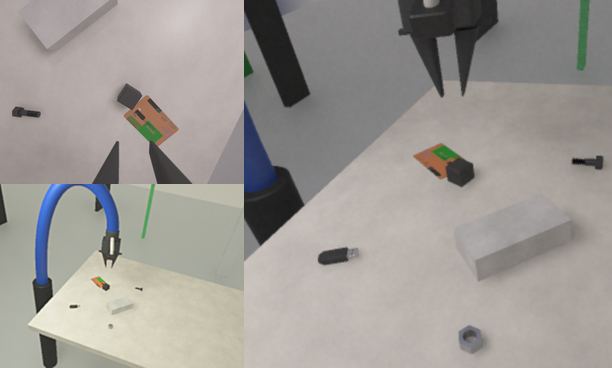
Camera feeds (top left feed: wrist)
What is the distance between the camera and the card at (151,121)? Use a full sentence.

The card at (151,121) sits 9.2 in from the camera.

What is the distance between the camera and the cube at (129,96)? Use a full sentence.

The cube at (129,96) sits 7.8 in from the camera.

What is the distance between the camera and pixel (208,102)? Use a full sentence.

Pixel (208,102) sits 9.0 in from the camera.

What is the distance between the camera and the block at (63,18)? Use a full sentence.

The block at (63,18) sits 6.6 in from the camera.

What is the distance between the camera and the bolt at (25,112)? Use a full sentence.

The bolt at (25,112) sits 8.5 in from the camera.

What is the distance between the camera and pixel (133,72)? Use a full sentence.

Pixel (133,72) sits 8.5 in from the camera.

